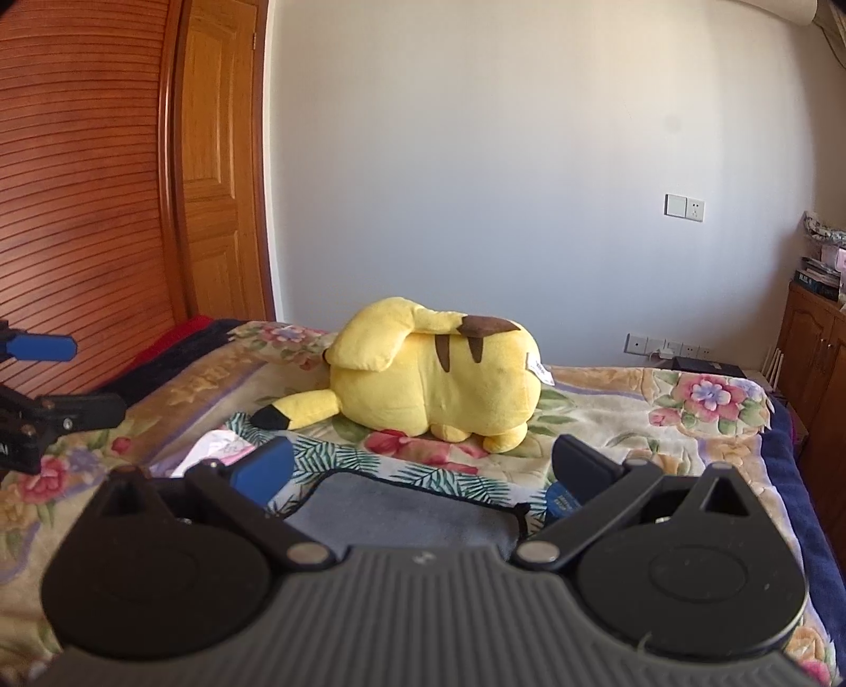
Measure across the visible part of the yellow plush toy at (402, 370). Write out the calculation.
Real size ≈ 21.5 cm
Edges: (396, 429), (410, 301)
Size in the image = sqrt((410 - 396)^2 + (429 - 301)^2) = 129 px
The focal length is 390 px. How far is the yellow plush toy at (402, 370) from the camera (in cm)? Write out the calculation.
Distance from the camera = focal length * real size / size in the image = 390 * 21.5 / 129 = 65.0 cm
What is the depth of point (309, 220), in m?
1.700
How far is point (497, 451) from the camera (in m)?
0.617
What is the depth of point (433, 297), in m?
1.647
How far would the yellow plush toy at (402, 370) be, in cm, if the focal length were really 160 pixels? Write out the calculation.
Distance from the camera = focal length * real size / size in the image = 160 * 21.5 / 129 = 26.7 cm
